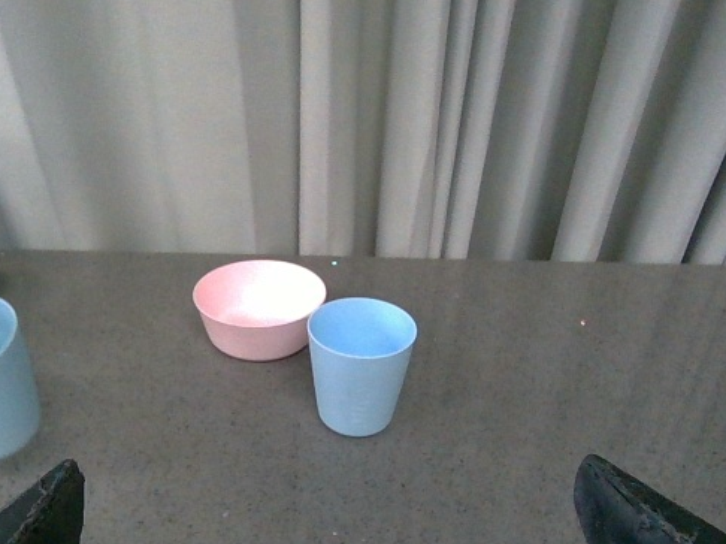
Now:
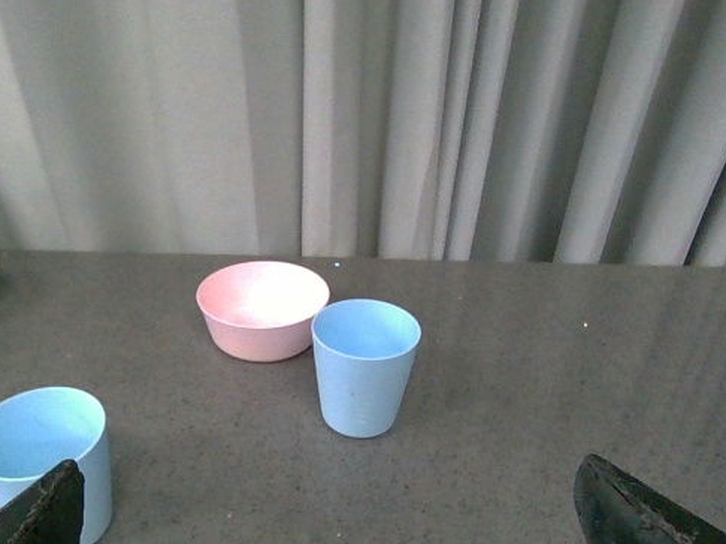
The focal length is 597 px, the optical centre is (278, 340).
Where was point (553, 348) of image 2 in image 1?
[550, 347]
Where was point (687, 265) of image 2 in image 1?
[685, 262]
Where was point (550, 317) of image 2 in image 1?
[547, 315]
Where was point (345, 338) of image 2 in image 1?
[342, 337]
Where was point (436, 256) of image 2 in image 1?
[434, 254]
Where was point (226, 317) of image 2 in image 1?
[222, 316]
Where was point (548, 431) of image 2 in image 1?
[545, 429]
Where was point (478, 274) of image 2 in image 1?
[476, 272]
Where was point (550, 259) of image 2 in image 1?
[548, 256]
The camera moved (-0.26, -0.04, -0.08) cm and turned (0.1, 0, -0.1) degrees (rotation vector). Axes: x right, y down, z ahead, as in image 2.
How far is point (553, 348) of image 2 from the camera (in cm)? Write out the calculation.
In image 1: (550, 347)
Lens distortion: small
Corrected for the turn = (550, 347) rotated by (-0.1, 0, 0.1) degrees = (550, 349)
Disparity in x = 550 - 553 = -3 px, too small to triangulate
Depth by eye: about 54.9 cm
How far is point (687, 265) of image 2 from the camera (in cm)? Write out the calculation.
In image 1: (685, 262)
Lens distortion: small
Corrected for the turn = (685, 262) rotated by (-0.1, 0, 0.1) degrees = (685, 264)
Disparity in x = 685 - 687 = -2 px, too small to triangulate
Depth by eye: about 69.0 cm
